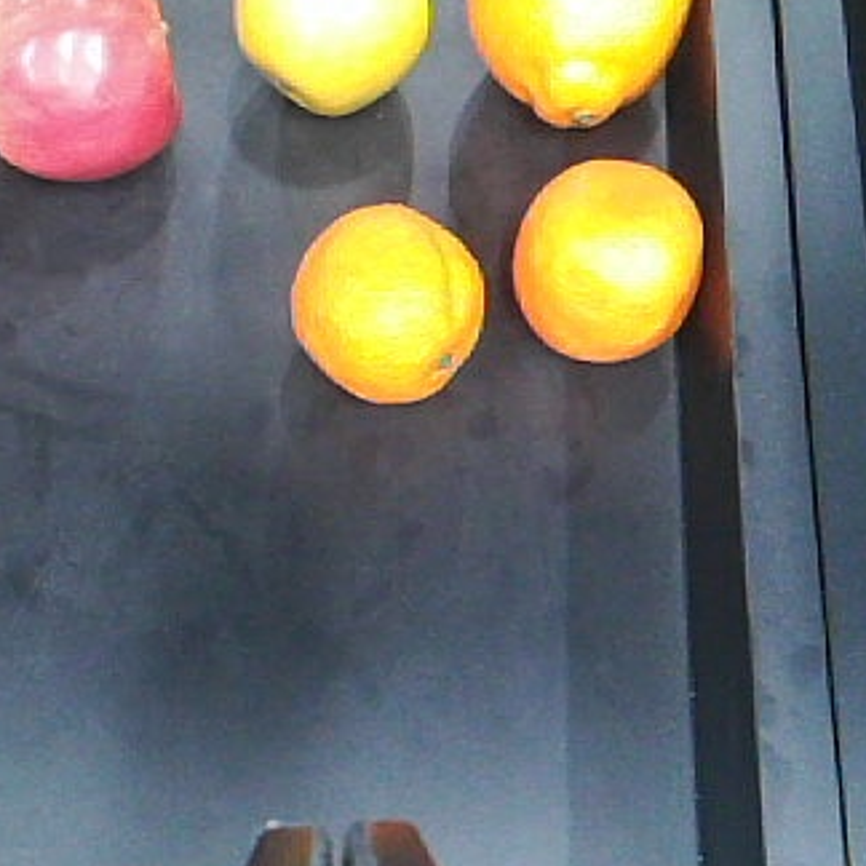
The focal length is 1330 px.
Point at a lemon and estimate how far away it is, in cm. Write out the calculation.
Position in the image: (330, 46)
Endpoints: (244, 54), (420, 54)
Size in the image = 420 − 244 = 176 px
Real size ≈ 7.4 cm
Depth = focal length × real size ÷ size in the image = 1330 × 7.4 ÷ 176 = 55.9 cm
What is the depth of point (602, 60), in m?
0.543
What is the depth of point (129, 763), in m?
0.490
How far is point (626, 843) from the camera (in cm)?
47.9
